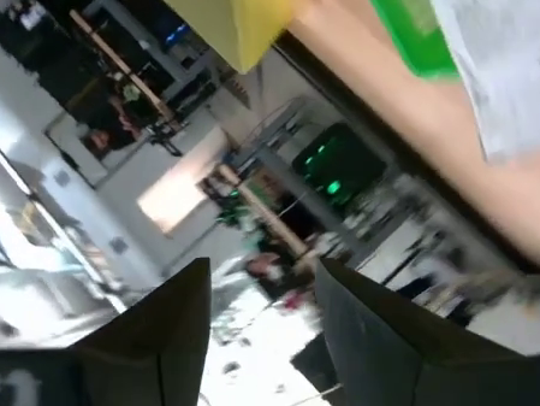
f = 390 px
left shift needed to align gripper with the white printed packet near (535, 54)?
No
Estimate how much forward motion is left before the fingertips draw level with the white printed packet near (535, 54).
About 0.04 m along the axis.
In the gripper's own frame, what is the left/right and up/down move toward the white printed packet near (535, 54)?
Move 0.09 m right and 0.06 m up.
